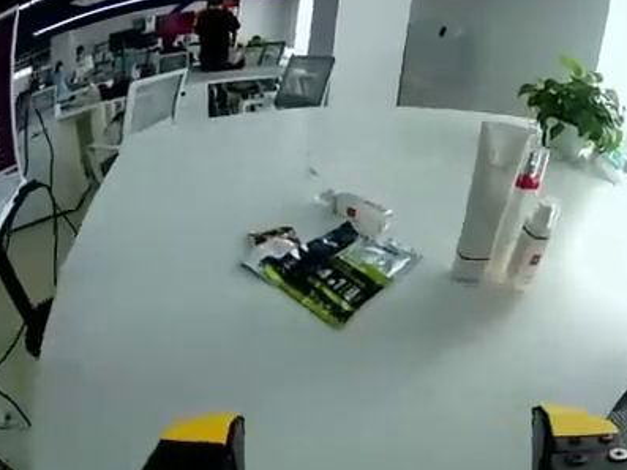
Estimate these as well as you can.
Q1. How far is the point at column 386, row 278 from me, looking through this camera? Give it in centimetres.
A1. roughly 36.3 cm

Q2. Find the depth of the point at column 382, row 145. Give it in centimetres.
A2. roughly 76.8 cm

Q3. quick q: the point at column 147, row 272 under 26 cm from the cam?
A3. no

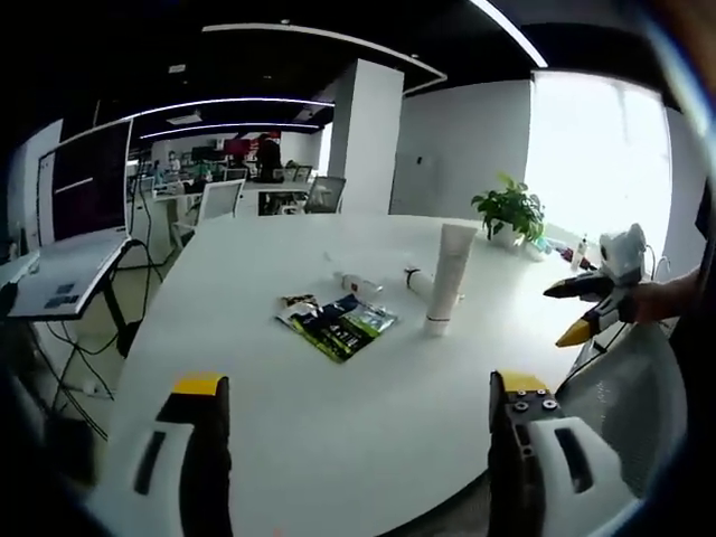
Q4. How far is the point at column 448, row 125 from me, looking through this camera? Give it in centimetres.
A4. roughly 289.6 cm

Q5. Find the depth of the point at column 411, row 316. Give it in centimetres.
A5. roughly 42.6 cm

Q6. quick q: the point at column 483, row 110 under 500 cm from the cam?
A6. yes

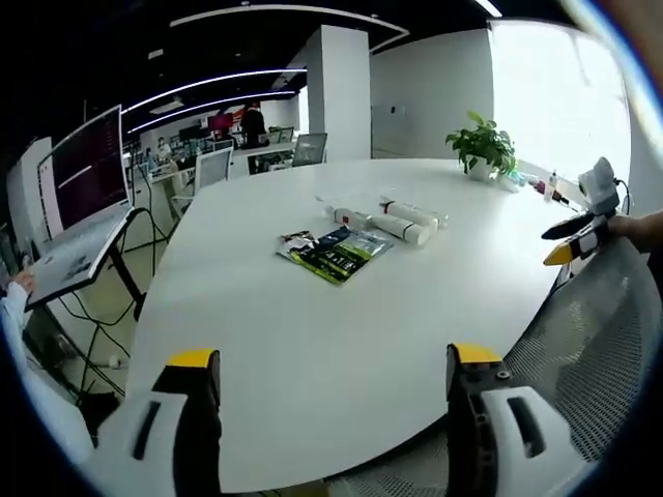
Q7. How far is the point at column 153, row 207 from me, looking through this camera? Give it in centimetres.
A7. roughly 182.6 cm

Q8. Find the depth of the point at column 326, row 77. Give it in centimetres.
A8. roughly 226.9 cm

Q9. quick q: the point at column 379, row 161 under 290 cm from the cam?
A9. yes

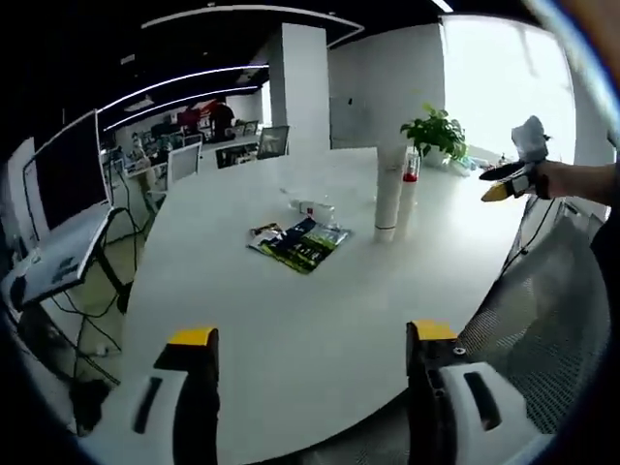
Q10. How far is the point at column 429, row 110 from me, looking through this camera? Give it in centimetres.
A10. roughly 88.2 cm

Q11. Find the depth of the point at column 367, row 160. Give it in centimetres.
A11. roughly 101.4 cm

Q12. quick q: the point at column 327, row 198 under 80 cm from the cam?
A12. yes

